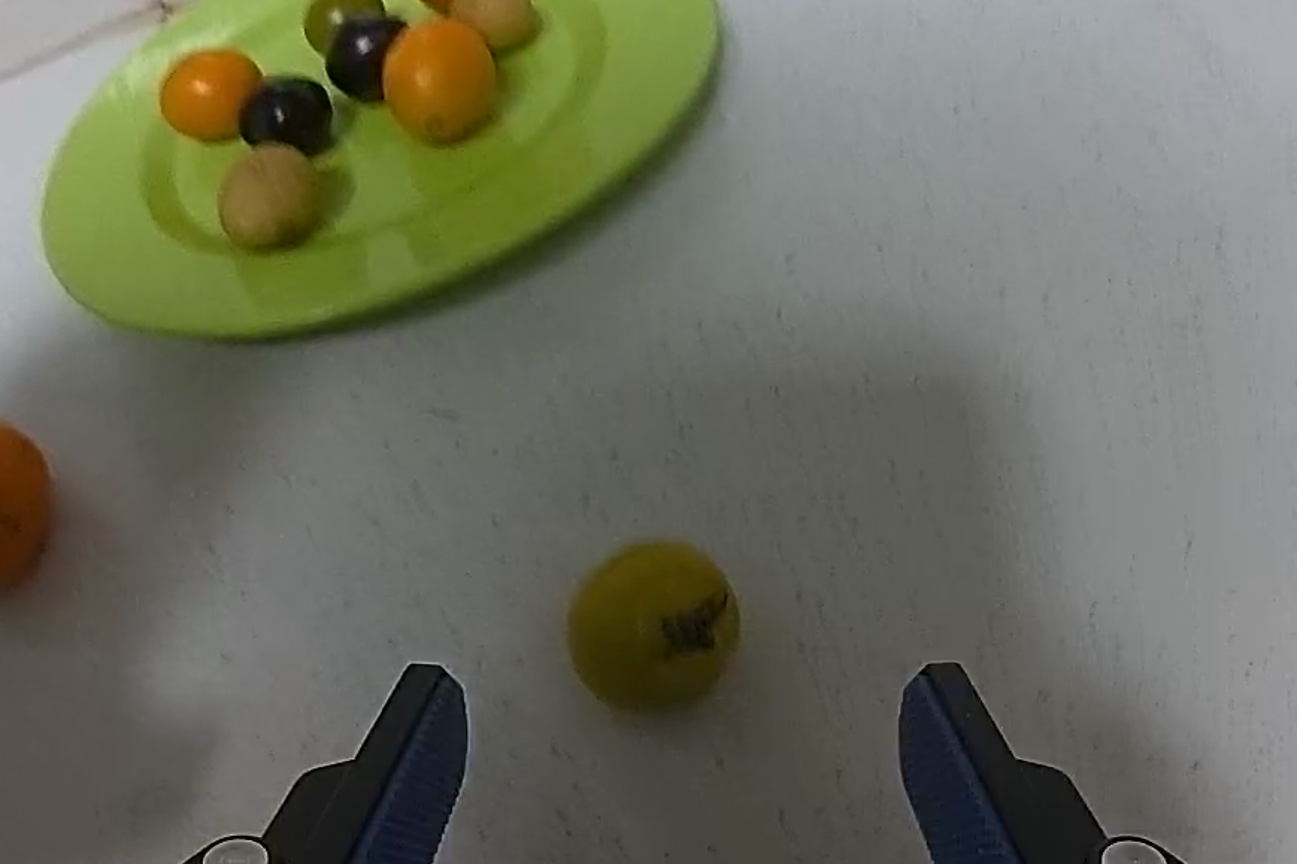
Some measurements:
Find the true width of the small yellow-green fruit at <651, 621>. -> About 1.1 inches.
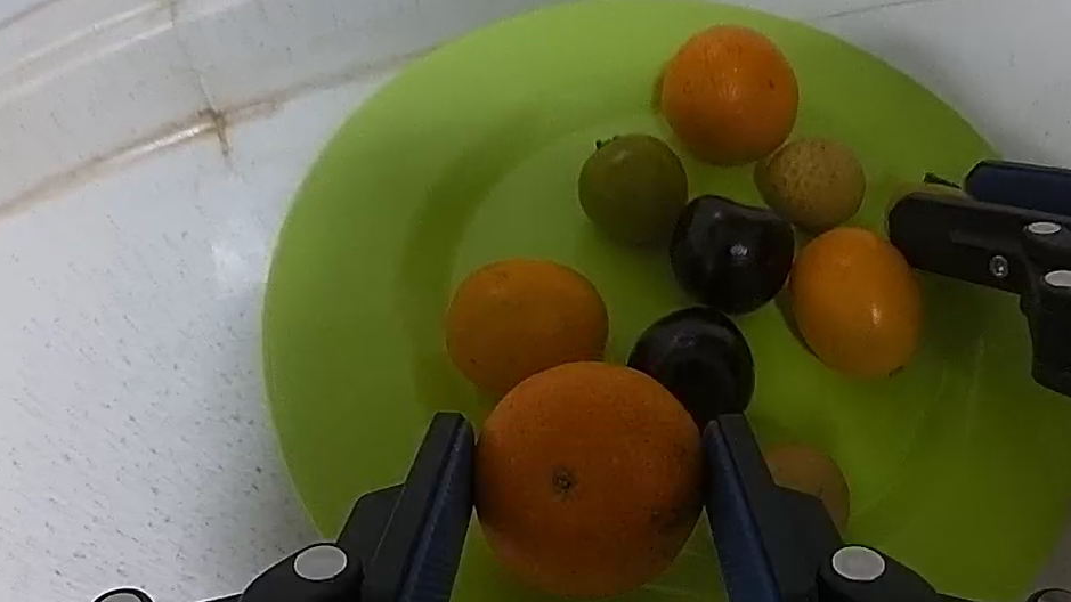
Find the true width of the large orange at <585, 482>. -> About 1.4 inches.
